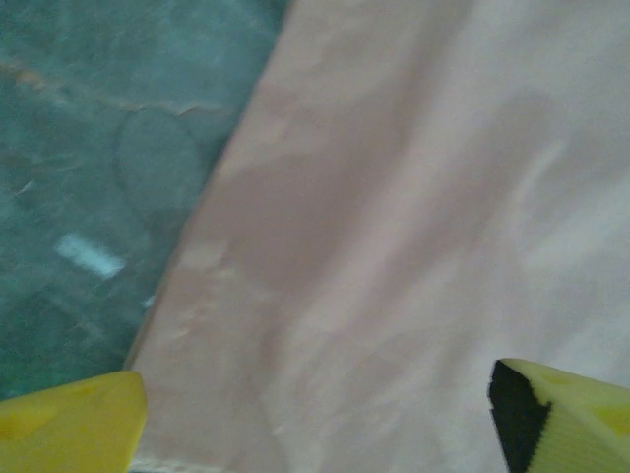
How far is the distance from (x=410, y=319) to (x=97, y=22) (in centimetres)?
18.6

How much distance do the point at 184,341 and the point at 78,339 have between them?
44 mm

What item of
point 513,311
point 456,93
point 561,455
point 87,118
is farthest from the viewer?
point 513,311

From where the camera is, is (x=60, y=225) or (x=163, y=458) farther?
(x=163, y=458)

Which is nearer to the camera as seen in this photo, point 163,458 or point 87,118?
point 87,118

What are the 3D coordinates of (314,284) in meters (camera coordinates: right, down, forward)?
(0.002, 0.022, 0.181)

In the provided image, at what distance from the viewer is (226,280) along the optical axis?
0.567 feet

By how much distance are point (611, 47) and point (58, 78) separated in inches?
9.77

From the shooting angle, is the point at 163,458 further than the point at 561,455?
Yes

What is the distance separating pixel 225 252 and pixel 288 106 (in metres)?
0.068

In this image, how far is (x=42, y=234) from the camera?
155 mm

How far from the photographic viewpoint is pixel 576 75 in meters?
0.187

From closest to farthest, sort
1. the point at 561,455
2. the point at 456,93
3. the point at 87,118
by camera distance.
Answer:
1. the point at 561,455
2. the point at 87,118
3. the point at 456,93

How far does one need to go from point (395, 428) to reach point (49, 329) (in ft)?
0.566

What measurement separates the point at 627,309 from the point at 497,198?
0.366ft

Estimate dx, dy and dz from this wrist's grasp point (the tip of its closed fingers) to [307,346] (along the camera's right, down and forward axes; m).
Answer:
(-0.002, 0.018, 0.092)

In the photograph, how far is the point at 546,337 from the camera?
21.3cm

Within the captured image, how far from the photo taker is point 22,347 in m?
0.161

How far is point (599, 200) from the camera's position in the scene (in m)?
0.203

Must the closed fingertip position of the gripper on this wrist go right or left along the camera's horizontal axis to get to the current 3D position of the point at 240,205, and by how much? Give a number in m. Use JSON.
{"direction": "left", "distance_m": 0.031}

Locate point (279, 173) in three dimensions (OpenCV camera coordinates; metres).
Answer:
(-0.014, -0.028, 0.168)

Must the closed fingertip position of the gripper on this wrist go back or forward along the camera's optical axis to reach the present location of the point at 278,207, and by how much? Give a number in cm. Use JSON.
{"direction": "forward", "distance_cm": 7.8}

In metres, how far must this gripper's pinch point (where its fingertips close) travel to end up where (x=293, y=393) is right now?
0.105

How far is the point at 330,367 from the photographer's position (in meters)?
0.190

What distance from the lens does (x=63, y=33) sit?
0.471 ft

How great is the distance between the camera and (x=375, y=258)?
18.5 cm

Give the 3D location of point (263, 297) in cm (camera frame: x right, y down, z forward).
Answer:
(-2.1, 2.7, 17.7)
